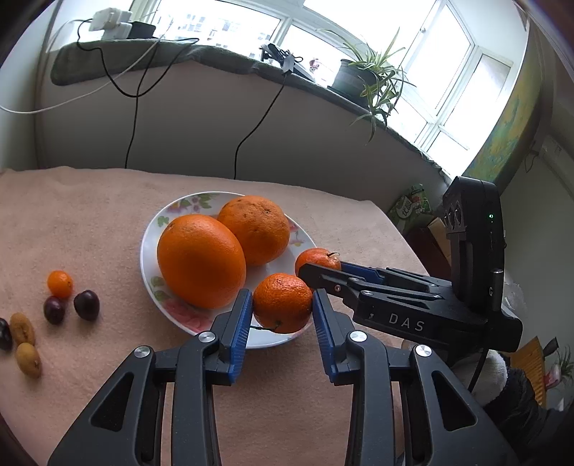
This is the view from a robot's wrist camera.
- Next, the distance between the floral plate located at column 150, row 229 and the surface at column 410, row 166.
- approximately 83.6cm
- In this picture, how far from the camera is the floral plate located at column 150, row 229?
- approximately 17.4cm
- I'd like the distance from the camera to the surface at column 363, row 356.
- approximately 6.7cm
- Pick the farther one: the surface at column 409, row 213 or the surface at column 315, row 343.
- the surface at column 409, row 213
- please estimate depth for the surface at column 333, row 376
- approximately 6.7cm
